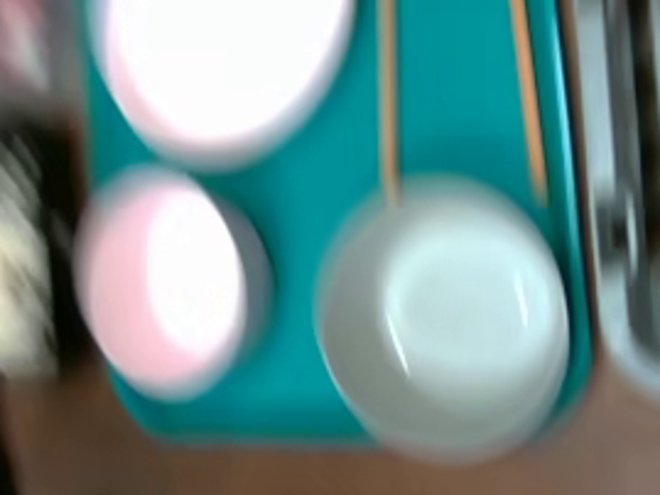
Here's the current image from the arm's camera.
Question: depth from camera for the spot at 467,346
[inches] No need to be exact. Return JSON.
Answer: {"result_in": 16}

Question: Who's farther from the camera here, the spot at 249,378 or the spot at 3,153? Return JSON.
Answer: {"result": "spot at 3,153"}

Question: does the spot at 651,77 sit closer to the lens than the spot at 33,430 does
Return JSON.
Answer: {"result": true}

